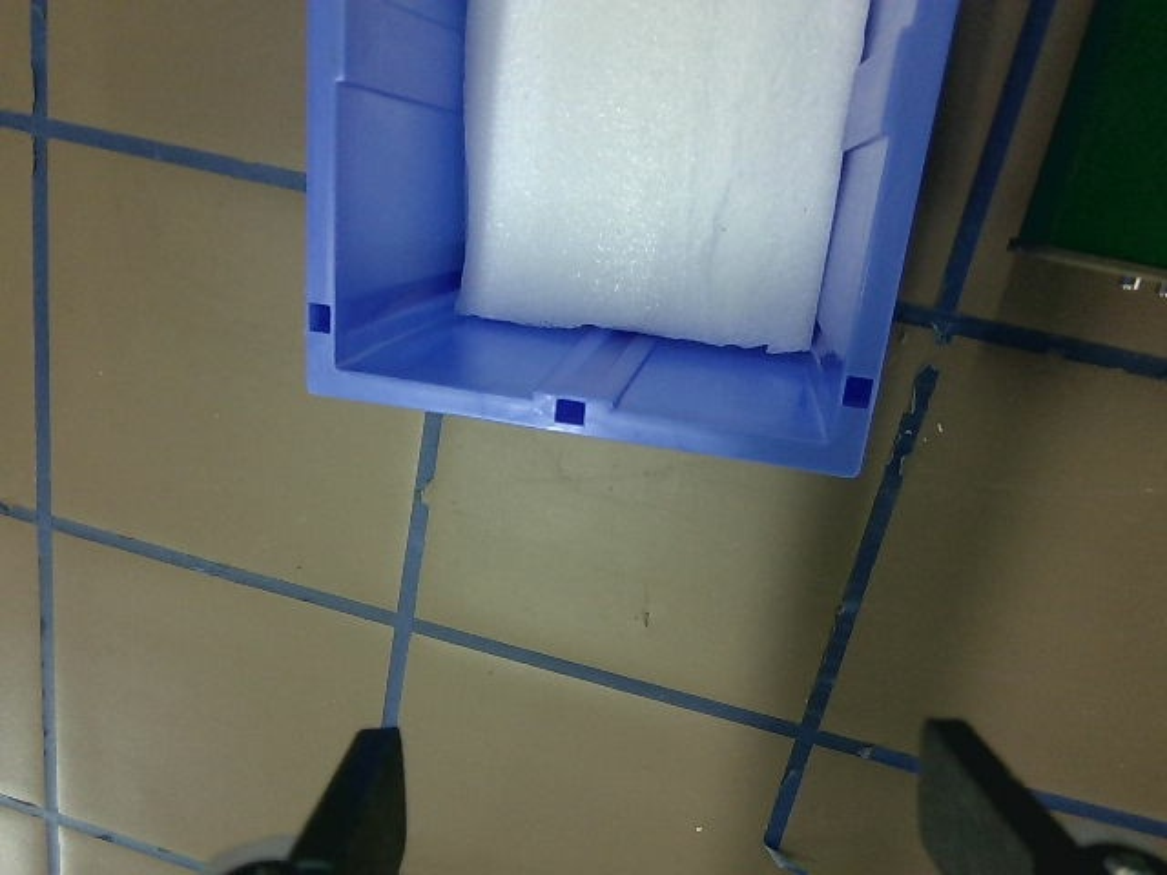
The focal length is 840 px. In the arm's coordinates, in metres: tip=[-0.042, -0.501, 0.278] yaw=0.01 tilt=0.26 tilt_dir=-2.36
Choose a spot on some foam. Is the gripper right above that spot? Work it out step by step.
Foam: pixel (653, 141)
Going straight down, the gripper lands at: (717, 397)
Gap right in the image ≈ -0.030 m
Gap up in the image ≈ 0.122 m
Image right, in the arm's axes = (cos(yaw), sin(yaw)) = (cos(0.01), sin(0.01)) = (1.000, 0.010)
Image up, in the arm's axes = (-sin(yaw), cos(yaw)) = (-0.010, 1.000)
Move = gap right * image right + gap up * image up = -0.030 * (1.000, 0.010) + 0.122 * (-0.010, 1.000) = (-0.031, 0.122) m
New position = tip + move = (-0.042, -0.501) + (-0.031, 0.122) = (-0.073, -0.379) m
Length of the move = sqrt((-0.031)^2 + 0.122^2) = 0.126 m
Lined up (within 0.02 m)? 0.126 >= 0.02, so no
